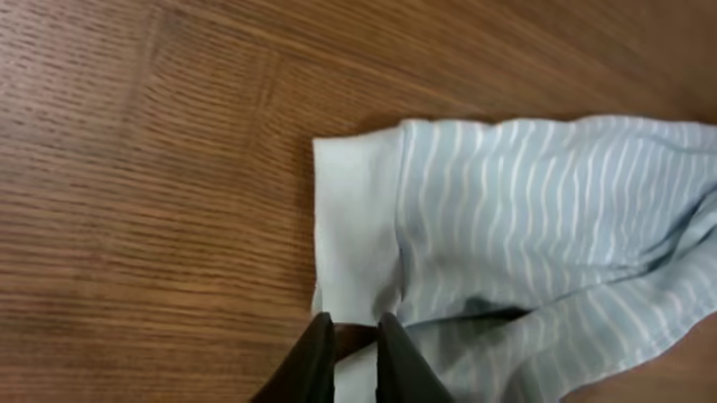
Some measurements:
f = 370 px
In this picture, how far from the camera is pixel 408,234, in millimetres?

148 millimetres.

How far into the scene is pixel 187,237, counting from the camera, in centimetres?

12.1 centimetres.

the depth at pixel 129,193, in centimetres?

11.3 centimetres.

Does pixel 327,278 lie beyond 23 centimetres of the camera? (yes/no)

No.

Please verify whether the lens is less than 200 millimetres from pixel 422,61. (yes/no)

Yes.

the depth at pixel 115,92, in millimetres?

108 millimetres.

